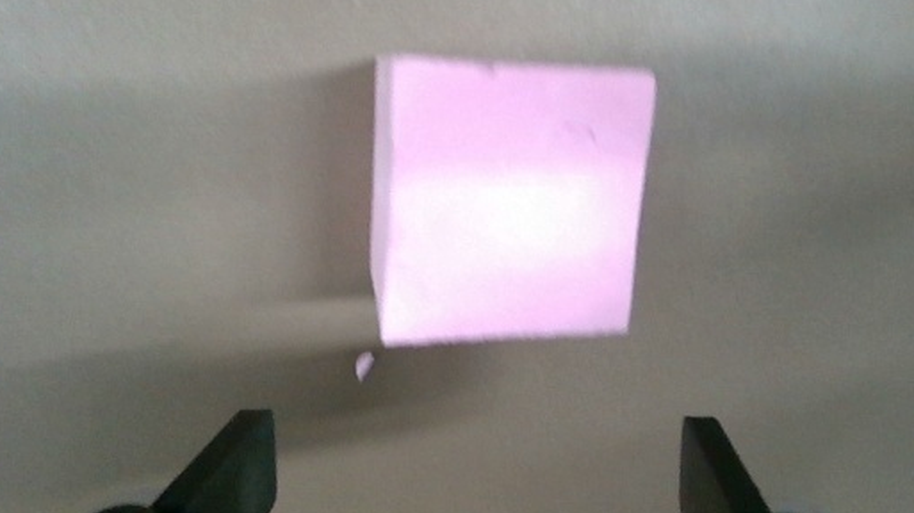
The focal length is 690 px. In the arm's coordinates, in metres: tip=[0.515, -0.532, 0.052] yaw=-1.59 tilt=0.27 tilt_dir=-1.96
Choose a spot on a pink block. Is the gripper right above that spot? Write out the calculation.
Pink block: pixel (512, 200)
Where the gripper would land: (444, 355)
Offset right in the image ≈ 0.008 m
Offset up in the image ≈ 0.061 m
Image right, in the arm's axes = (cos(yaw), sin(yaw)) = (cos(-1.59), sin(-1.59)) = (-0.019, -1.000)
Image up, in the arm's axes = (-sin(yaw), cos(yaw)) = (1.000, -0.019)
Move = offset right * image right + offset up * image up = 0.008 * (-0.019, -1.000) + 0.061 * (1.000, -0.019) = (0.061, -0.009) m
New position = tip + move = (0.515, -0.532) + (0.061, -0.009) = (0.576, -0.541) m
Length of the move = sqrt(0.061^2 + (-0.009)^2) = 0.062 m
Lined up (within 0.02 m)? 0.062 >= 0.02, so no
